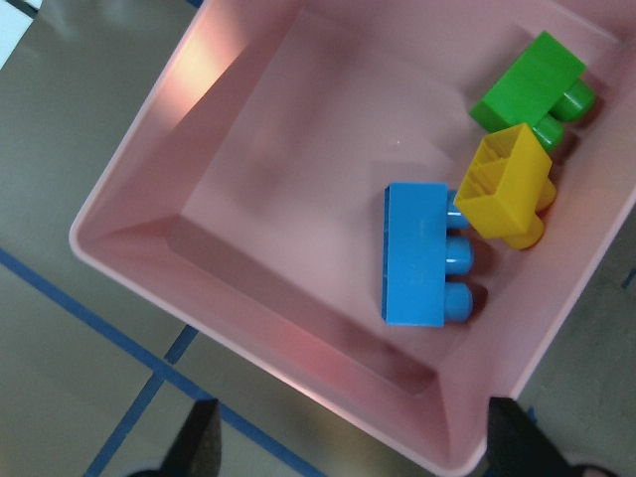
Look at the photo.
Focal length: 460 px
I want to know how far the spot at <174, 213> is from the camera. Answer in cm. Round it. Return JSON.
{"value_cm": 35}
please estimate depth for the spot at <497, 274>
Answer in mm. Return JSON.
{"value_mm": 332}
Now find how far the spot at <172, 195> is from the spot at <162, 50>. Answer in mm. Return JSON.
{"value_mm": 128}
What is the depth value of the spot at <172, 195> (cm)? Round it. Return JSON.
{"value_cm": 34}
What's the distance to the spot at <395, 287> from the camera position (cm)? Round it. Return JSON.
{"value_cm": 32}
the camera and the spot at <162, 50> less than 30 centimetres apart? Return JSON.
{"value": false}
